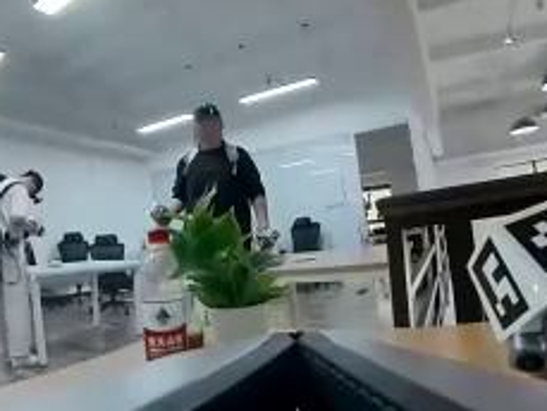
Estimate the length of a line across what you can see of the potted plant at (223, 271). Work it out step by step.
True span ~ 12.8 cm
Edges: (190, 289), (259, 252)
Span in the image = sqrt((259 - 190)**2 + (289 - 252)**2) = 78 px
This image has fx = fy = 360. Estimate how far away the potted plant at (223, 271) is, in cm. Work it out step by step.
Distance = focal length * true span / span in the image = 360 * 12.8 / 78 = 59.1 cm
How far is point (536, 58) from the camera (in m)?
5.518
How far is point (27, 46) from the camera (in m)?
4.253
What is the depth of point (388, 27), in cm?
225.6
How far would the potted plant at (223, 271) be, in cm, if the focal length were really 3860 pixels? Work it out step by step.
Distance = focal length * true span / span in the image = 3860 * 12.8 / 78 = 633.4 cm
